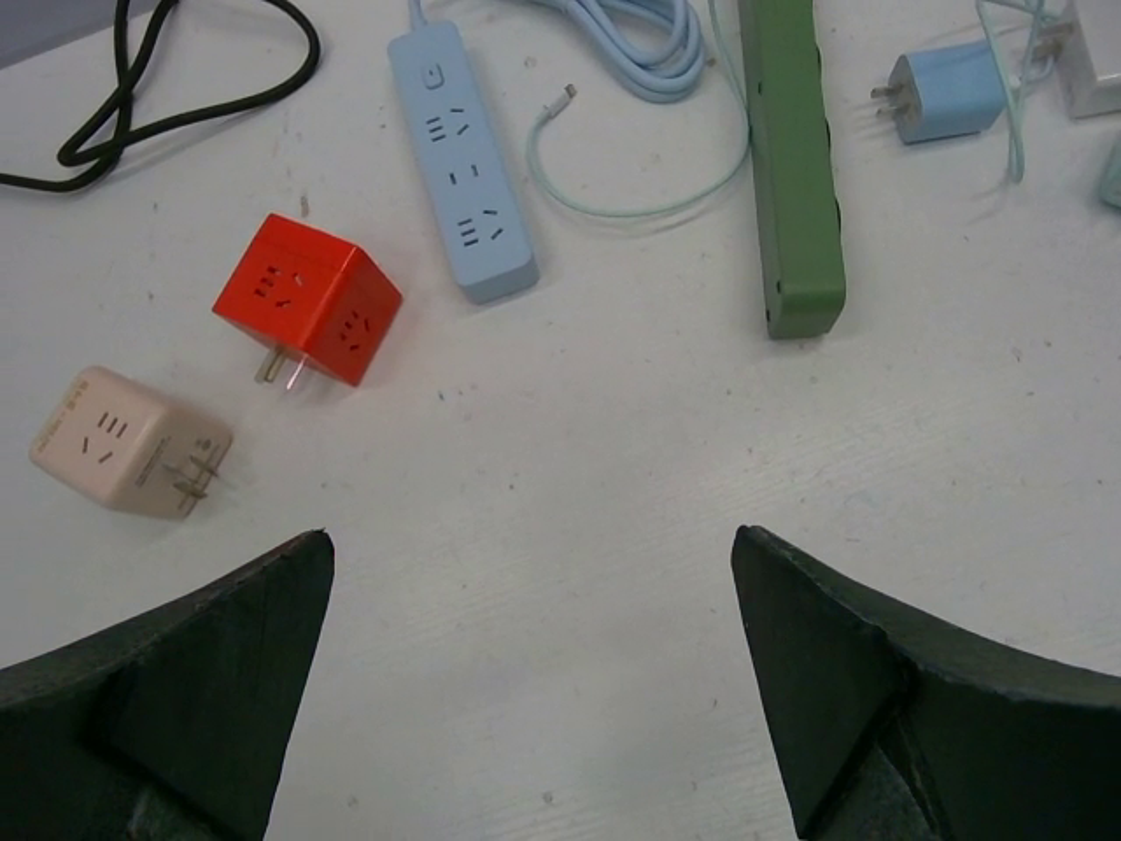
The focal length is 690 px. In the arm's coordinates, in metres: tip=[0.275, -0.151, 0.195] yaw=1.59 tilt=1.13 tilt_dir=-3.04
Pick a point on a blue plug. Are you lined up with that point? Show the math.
Blue plug: at (943, 91)
Where the gripper would land if lowered vertically: (616, 584)
Gap right in the image ≈ 0.171 m
Gap up in the image ≈ 0.236 m
Image right, in the arm's axes = (cos(yaw), sin(yaw)) = (cos(1.59), sin(1.59)) = (-0.019, 1.000)
Image up, in the arm's axes = (-sin(yaw), cos(yaw)) = (-1.000, -0.019)
Move = gap right * image right + gap up * image up = 0.171 * (-0.019, 1.000) + 0.236 * (-1.000, -0.019) = (-0.239, 0.167) m
New position = tip + move = (0.275, -0.151) + (-0.239, 0.167) = (0.036, 0.016) m
Length of the move = sqrt((-0.239)^2 + 0.167^2) = 0.292 m
Lined up (within 0.02 m)? 0.292 >= 0.02, so no
